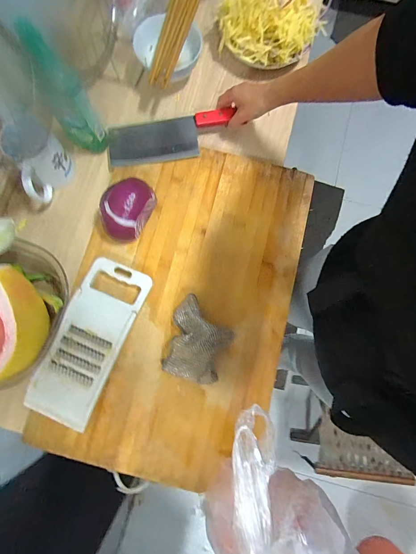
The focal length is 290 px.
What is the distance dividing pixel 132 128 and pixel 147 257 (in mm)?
251

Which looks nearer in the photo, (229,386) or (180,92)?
(229,386)

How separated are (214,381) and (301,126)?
41.68 inches

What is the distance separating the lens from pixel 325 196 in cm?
133.5

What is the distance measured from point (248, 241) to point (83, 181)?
0.335m

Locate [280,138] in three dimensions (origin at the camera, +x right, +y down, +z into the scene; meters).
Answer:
(0.144, -0.276, 0.566)

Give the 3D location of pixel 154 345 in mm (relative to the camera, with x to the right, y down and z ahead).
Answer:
(-87, 112, 468)

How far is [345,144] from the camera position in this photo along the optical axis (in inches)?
47.41

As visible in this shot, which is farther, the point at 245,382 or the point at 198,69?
the point at 198,69

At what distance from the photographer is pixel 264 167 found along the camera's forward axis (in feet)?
1.747

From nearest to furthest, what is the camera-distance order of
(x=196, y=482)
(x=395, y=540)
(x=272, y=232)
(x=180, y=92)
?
(x=196, y=482)
(x=272, y=232)
(x=180, y=92)
(x=395, y=540)

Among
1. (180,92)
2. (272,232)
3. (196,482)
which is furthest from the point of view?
(180,92)

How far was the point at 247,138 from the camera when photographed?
56.7 cm

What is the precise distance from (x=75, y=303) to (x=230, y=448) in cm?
33.1

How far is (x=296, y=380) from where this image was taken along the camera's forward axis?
1.185 m

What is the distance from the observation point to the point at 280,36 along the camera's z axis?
514 mm

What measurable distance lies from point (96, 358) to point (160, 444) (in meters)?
0.165

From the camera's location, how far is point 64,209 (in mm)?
528

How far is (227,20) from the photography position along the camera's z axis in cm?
53.4

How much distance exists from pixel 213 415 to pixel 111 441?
160 millimetres

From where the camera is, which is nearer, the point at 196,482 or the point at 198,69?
the point at 196,482

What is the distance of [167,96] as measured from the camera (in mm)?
569

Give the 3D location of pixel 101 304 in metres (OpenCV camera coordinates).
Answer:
(-0.171, 0.045, 0.459)
